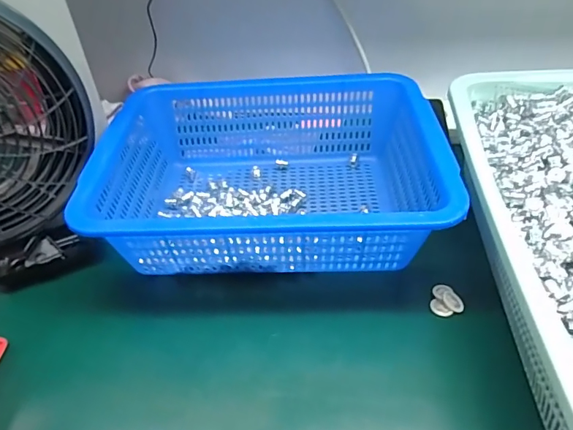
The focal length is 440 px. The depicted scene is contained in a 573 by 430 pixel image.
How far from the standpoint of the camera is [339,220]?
0.36 meters

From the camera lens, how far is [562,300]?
31.4cm

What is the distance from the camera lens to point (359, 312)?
1.391ft

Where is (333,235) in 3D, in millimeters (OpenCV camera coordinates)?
(41, 18, 388)

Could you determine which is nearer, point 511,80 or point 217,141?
point 511,80

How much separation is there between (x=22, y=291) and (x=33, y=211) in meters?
0.10

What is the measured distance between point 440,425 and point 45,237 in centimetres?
43.3

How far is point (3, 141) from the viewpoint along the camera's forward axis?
422 millimetres

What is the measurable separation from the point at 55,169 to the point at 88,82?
0.12 m

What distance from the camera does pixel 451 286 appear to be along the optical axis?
433 millimetres

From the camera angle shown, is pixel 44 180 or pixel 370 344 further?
pixel 44 180

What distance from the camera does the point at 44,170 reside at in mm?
495

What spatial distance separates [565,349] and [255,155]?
0.42 m

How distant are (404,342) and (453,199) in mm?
135

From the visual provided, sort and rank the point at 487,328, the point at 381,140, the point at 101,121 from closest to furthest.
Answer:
the point at 487,328 < the point at 101,121 < the point at 381,140

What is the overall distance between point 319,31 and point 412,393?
47.5cm

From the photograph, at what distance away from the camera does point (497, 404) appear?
354mm

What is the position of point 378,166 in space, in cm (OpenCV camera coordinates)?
(11.8, -6.3, 57.3)

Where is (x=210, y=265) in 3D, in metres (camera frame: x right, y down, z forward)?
(-0.076, 0.051, 0.438)

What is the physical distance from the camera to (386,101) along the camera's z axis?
545 mm

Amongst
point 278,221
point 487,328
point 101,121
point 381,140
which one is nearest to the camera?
point 278,221

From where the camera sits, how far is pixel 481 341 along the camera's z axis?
0.39m

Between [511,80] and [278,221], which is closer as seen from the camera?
[278,221]
